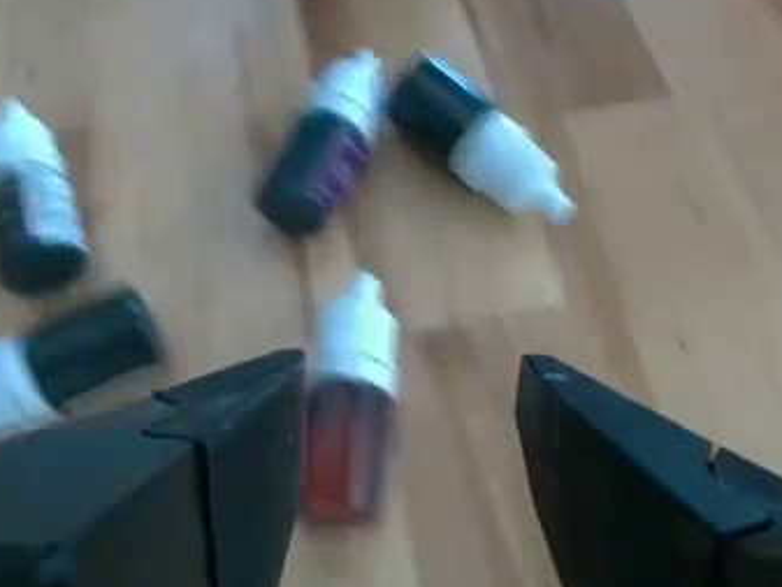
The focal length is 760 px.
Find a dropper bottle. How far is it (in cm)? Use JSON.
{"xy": [453, 124], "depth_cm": 16.8}
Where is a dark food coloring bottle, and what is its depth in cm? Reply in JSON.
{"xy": [319, 170], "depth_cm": 16.1}
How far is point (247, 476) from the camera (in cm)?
7.3
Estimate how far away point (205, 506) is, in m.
0.064
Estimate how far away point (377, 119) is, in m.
0.176
